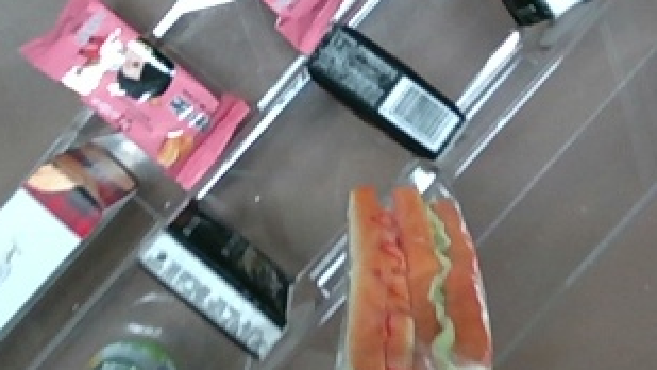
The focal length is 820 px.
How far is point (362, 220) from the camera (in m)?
0.339
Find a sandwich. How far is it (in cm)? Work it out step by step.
Position in the image: (417, 354)
Endpoints: (337, 350), (492, 350)
Apparent size = 492 − 337 = 155 px
Physical size ≈ 5.2 cm
Depth = focal length × physical size / apparent size = 820 × 5.2 / 155 = 27.5 cm
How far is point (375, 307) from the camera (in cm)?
29.2
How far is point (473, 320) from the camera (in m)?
0.282
